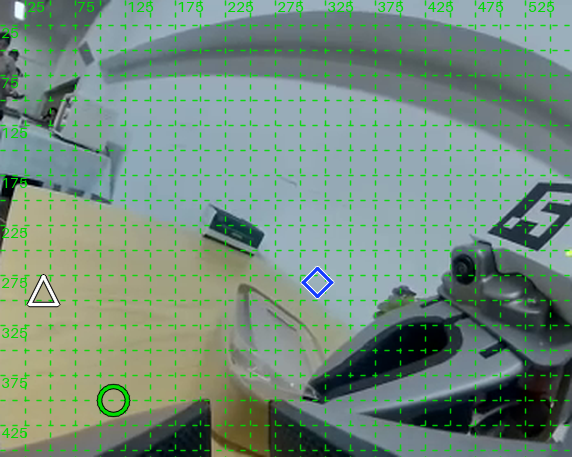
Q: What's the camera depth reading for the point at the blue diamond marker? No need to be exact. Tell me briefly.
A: 66 centimeters.
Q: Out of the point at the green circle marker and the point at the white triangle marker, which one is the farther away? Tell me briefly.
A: It's the point at the white triangle marker.
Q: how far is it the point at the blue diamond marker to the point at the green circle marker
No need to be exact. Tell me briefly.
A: About 59 centimeters.
